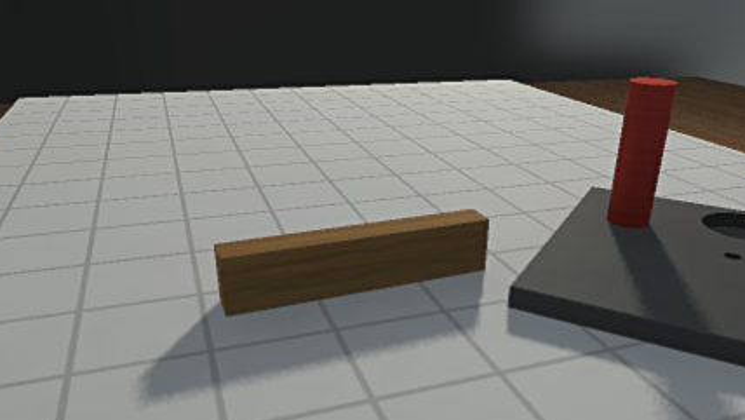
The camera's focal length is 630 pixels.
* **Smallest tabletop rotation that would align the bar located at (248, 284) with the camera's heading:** 69 deg
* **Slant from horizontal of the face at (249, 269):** 90 deg
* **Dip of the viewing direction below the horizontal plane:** 20 deg
